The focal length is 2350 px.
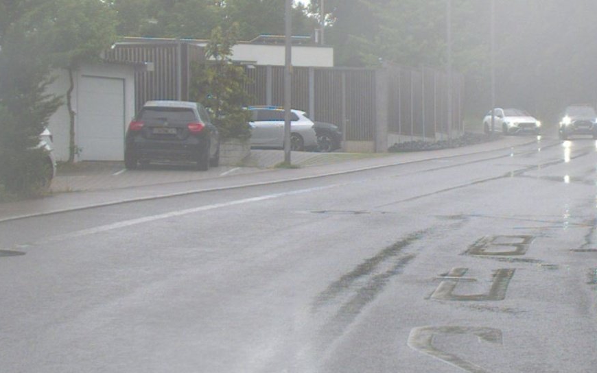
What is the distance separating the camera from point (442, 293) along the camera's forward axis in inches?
726

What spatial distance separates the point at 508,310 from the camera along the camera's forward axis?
17.0m

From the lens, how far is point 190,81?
6245cm

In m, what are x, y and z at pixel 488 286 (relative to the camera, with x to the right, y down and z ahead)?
(1.56, 0.82, 19.32)

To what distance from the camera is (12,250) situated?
2314cm

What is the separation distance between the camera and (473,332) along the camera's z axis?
15.3 m

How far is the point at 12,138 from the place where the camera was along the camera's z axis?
34.6 meters

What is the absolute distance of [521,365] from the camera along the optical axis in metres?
13.5

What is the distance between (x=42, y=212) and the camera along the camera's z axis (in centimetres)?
2974

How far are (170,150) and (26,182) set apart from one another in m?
15.5

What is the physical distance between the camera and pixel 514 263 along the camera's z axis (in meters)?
21.8

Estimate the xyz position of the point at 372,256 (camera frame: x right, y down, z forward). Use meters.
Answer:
(0.72, 0.68, 23.08)

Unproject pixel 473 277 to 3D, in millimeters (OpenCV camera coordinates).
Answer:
(1534, 787, 20566)
